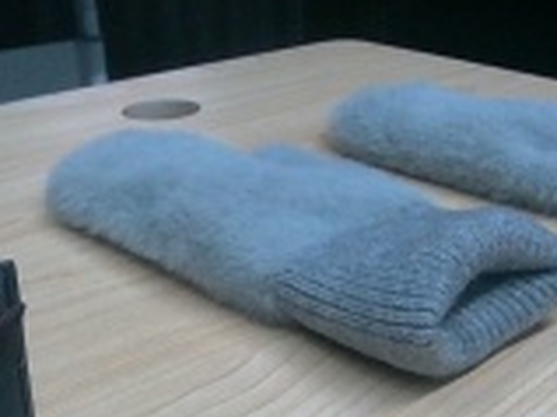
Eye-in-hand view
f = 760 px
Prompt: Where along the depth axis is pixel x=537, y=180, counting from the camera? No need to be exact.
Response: 33 centimetres

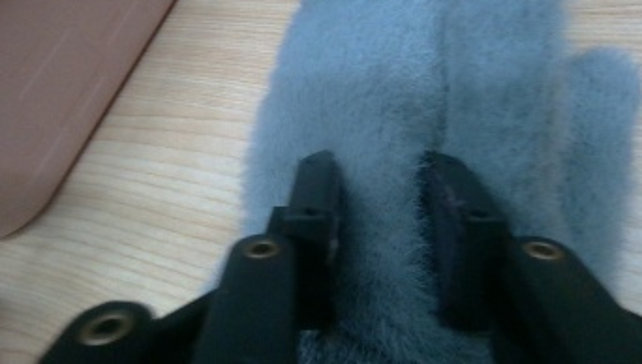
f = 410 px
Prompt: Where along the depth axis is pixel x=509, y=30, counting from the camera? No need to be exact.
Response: 12 centimetres

